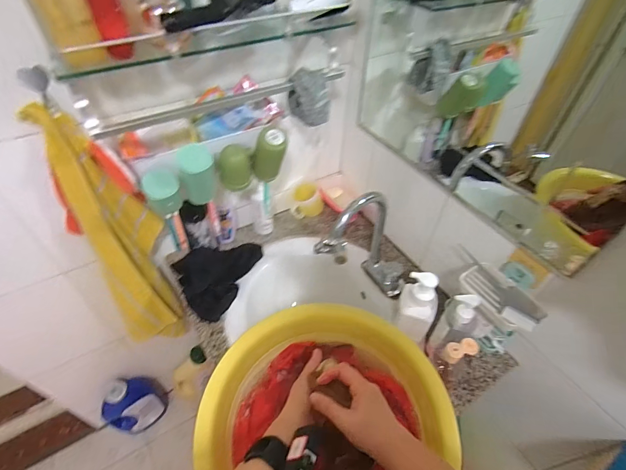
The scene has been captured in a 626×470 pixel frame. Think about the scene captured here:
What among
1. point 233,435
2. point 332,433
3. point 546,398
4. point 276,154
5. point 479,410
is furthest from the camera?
point 479,410

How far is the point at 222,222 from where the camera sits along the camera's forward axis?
924 millimetres

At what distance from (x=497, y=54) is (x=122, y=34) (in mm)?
1063

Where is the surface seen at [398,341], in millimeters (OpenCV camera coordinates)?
(150, 187, 602)

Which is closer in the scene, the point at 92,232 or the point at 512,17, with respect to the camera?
the point at 92,232

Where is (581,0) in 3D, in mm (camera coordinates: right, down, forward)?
(911, -797, 1158)

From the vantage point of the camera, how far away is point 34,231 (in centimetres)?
71.1

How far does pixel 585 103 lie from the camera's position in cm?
183.9

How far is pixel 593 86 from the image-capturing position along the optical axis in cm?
178.2

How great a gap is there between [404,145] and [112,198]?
889mm

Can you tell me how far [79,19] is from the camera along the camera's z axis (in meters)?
0.479

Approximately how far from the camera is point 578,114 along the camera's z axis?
1.892 m

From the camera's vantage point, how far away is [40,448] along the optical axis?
4.042ft

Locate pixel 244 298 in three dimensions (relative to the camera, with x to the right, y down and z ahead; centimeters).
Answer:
(-16.9, 15.7, 84.4)

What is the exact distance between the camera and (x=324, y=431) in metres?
0.449

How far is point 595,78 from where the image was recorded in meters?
1.764

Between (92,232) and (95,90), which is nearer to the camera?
(95,90)

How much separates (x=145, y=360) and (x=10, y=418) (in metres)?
0.620

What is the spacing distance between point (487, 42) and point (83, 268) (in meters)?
1.218

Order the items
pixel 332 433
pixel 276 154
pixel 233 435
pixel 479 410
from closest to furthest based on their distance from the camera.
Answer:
pixel 332 433 → pixel 233 435 → pixel 276 154 → pixel 479 410

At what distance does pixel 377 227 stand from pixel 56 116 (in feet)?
2.129

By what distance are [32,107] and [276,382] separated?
0.627 m

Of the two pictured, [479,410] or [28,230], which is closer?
[28,230]
